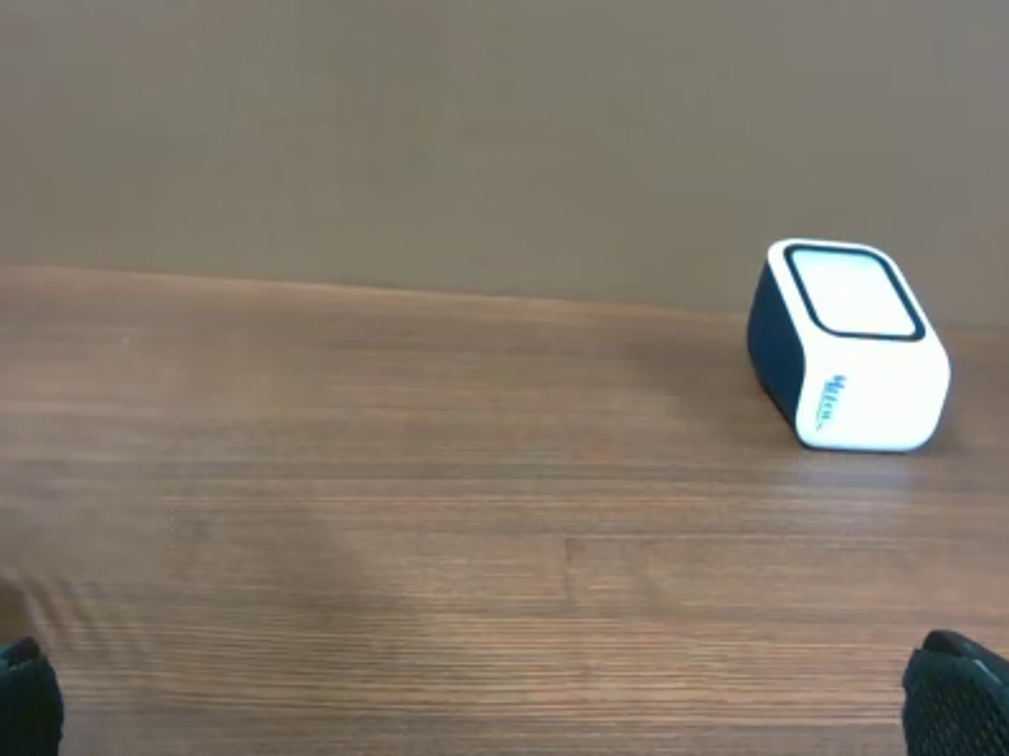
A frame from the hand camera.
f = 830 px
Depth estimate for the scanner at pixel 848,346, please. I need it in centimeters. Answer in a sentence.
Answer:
From the look of it, the scanner at pixel 848,346 is 46.3cm from the camera.
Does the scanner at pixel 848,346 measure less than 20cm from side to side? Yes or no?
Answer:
yes
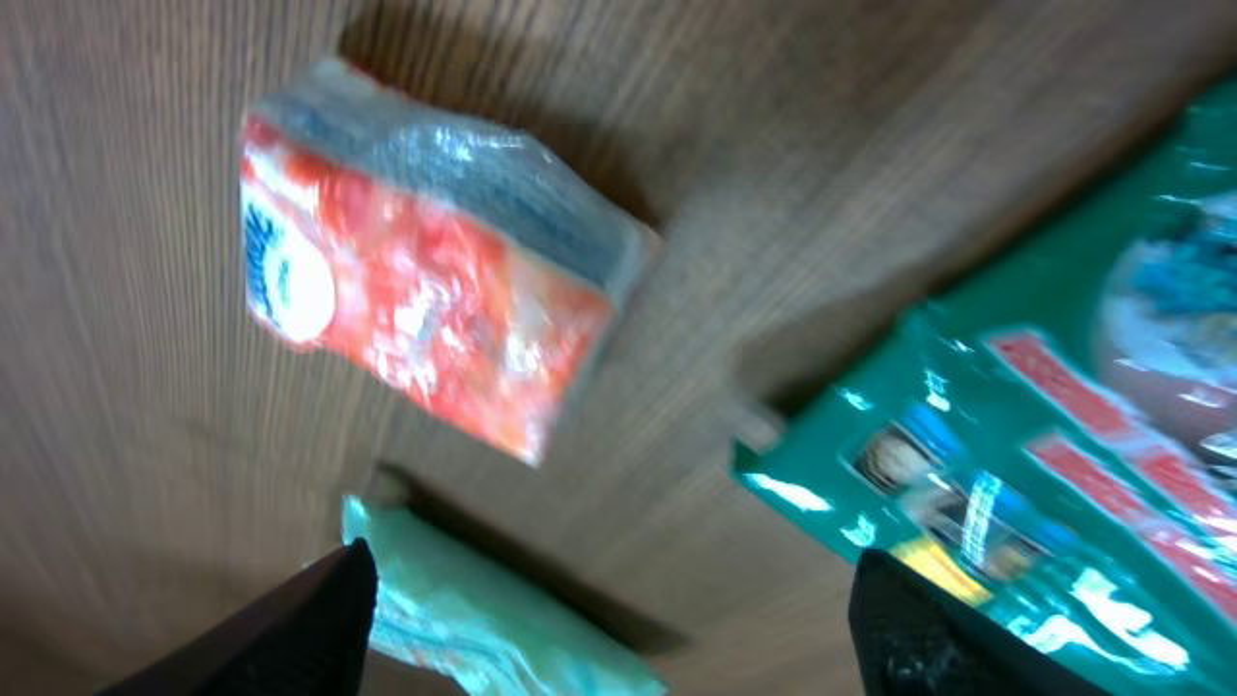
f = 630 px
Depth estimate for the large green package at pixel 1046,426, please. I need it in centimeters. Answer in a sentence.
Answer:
From the look of it, the large green package at pixel 1046,426 is 11.1cm from the camera.
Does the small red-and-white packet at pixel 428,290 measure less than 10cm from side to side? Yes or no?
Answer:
yes
